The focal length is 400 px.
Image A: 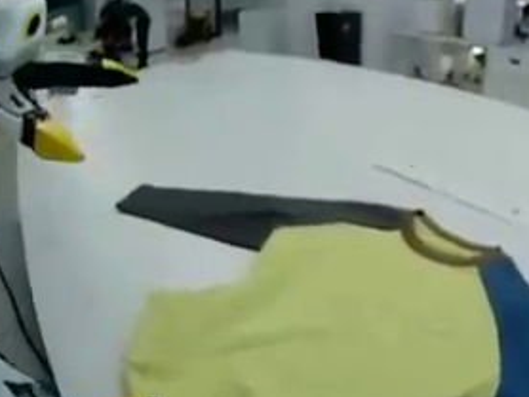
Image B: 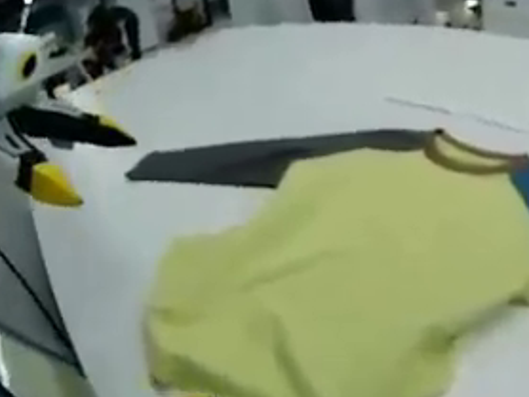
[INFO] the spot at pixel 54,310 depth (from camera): 16 in.
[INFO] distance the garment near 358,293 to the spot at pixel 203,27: 252 in.
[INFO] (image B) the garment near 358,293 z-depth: 12 in.
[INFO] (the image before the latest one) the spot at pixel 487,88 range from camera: 86 in.
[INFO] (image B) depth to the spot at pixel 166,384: 11 in.
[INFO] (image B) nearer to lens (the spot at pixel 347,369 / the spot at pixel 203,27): The spot at pixel 347,369.
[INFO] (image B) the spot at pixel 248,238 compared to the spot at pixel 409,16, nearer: The spot at pixel 248,238.
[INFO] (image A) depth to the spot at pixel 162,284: 18 in.
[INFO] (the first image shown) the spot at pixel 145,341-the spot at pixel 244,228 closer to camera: The spot at pixel 145,341.
